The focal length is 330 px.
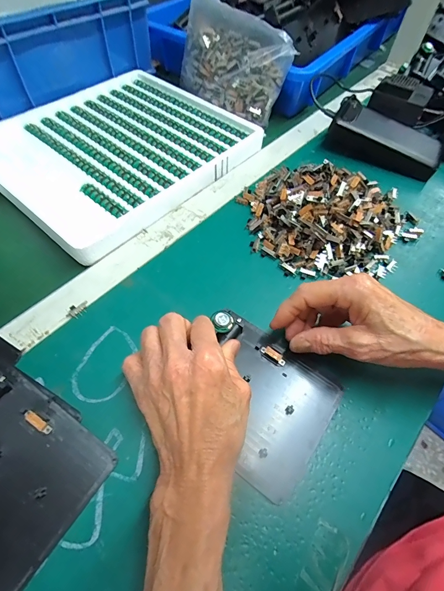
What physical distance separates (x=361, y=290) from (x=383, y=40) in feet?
2.60

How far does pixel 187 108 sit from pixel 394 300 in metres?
0.45

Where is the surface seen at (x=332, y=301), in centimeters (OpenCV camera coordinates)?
(8.6, 0.5, 25.3)

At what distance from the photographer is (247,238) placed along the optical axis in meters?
0.38

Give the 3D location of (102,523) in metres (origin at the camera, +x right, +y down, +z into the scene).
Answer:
(-0.083, 0.159, 0.228)

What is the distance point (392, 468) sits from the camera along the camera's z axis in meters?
0.25

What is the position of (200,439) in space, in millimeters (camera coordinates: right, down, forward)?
(-14, 95, 215)

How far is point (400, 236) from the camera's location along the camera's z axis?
0.38 m

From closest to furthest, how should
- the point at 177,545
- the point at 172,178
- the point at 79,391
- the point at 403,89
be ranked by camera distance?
the point at 177,545
the point at 79,391
the point at 172,178
the point at 403,89

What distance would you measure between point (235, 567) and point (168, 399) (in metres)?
0.12

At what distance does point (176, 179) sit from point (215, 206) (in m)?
0.06

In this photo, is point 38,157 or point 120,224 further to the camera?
point 38,157

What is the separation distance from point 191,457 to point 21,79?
55.2 centimetres

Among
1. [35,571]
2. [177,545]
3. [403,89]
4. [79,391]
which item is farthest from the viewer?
[403,89]

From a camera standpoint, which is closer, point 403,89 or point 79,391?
point 79,391

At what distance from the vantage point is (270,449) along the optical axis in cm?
25.6

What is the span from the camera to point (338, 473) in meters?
0.25

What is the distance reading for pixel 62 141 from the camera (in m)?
0.45

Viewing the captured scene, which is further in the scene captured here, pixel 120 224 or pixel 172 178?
pixel 172 178

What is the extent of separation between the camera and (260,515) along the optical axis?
0.23 meters

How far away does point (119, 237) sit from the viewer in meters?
0.36

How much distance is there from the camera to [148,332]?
0.26 metres

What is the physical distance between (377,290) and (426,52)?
1.904 feet
